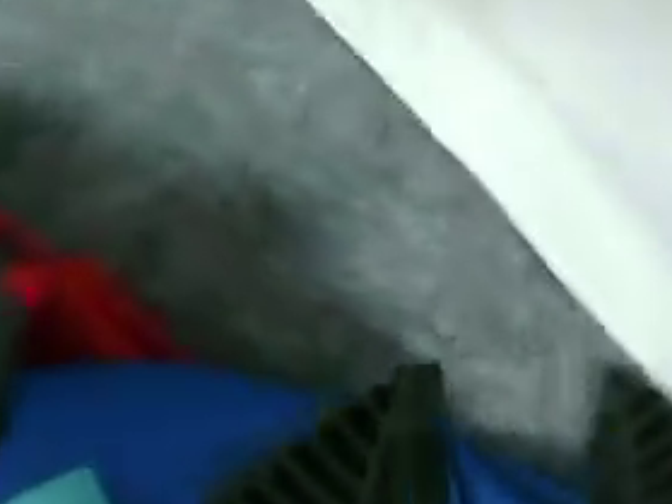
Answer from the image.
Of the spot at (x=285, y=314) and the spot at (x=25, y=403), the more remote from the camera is the spot at (x=285, y=314).
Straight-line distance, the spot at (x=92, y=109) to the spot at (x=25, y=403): 64 mm.
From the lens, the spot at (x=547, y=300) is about 206 mm away.
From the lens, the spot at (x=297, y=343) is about 220 mm away.
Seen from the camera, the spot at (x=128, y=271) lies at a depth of 224 mm.
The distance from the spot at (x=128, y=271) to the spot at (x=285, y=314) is 32 mm.
